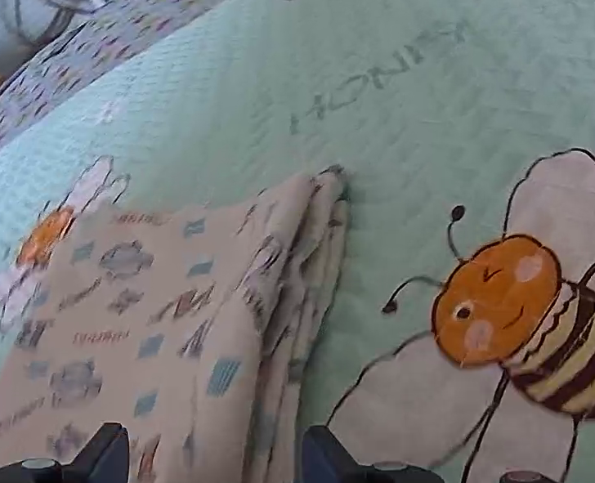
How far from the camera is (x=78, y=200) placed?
49.7cm

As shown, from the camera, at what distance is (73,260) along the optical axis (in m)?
0.326

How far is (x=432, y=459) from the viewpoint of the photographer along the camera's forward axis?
0.167 metres

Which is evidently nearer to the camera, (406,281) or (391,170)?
(406,281)

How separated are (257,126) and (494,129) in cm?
18.2

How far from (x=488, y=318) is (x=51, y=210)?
44.0 centimetres

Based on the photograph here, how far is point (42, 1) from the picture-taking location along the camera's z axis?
2.245 m

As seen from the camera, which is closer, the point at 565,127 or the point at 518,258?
the point at 518,258

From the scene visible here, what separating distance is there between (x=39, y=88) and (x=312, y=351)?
1.051 m

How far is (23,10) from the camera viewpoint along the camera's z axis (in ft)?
7.424

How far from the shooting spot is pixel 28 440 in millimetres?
202

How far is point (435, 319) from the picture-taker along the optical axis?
0.205 m

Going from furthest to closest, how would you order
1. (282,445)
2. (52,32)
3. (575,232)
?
(52,32) > (575,232) > (282,445)

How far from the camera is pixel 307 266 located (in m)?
0.245

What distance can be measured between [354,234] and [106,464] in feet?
0.582

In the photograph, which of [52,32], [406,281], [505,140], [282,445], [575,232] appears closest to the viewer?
[282,445]

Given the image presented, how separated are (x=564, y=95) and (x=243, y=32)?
0.392 m

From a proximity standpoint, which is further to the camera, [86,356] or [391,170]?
[391,170]

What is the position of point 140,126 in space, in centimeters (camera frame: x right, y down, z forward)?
(-14.4, -10.9, 54.8)

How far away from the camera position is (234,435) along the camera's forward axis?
154 millimetres

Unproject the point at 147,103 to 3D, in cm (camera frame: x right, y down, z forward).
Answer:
(-14.7, -14.0, 58.8)

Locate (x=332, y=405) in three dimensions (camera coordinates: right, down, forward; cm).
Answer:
(1.2, 5.5, 20.1)

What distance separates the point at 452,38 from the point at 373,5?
4.97 inches
